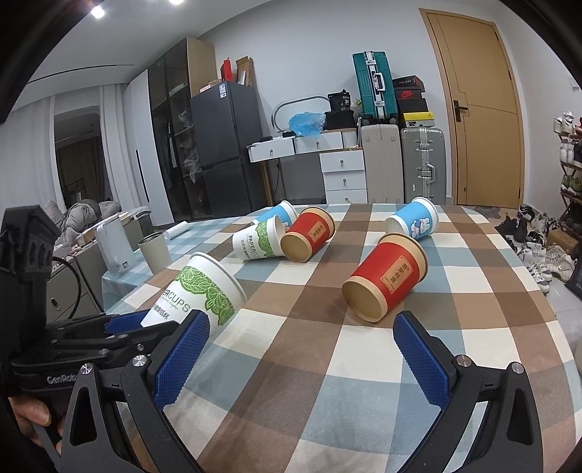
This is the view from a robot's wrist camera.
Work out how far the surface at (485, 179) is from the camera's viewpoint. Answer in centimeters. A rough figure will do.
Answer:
161 cm
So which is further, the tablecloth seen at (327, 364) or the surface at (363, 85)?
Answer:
the surface at (363, 85)
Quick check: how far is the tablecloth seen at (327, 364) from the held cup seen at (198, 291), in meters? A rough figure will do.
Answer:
0.13 m
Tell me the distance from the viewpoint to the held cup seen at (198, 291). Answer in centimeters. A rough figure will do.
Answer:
16 cm
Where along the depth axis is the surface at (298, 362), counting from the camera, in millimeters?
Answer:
191 mm
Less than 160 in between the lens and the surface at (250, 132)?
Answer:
yes
